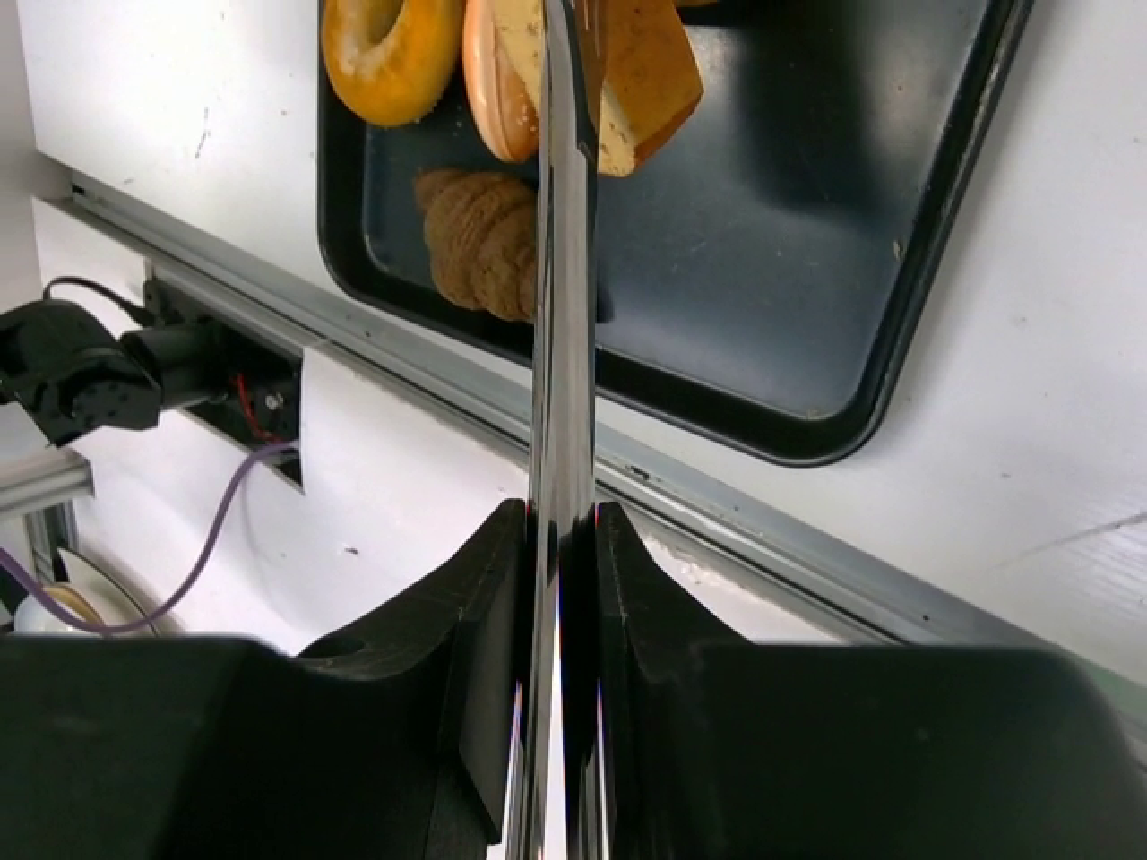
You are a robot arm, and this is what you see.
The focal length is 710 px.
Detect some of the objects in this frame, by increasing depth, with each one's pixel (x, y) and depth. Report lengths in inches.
- hot dog bun: [502, 110]; 12.3 in
- black baking tray: [766, 276]; 12.3 in
- brown croissant: [479, 230]; 13.2 in
- yellow bagel: [389, 61]; 13.5 in

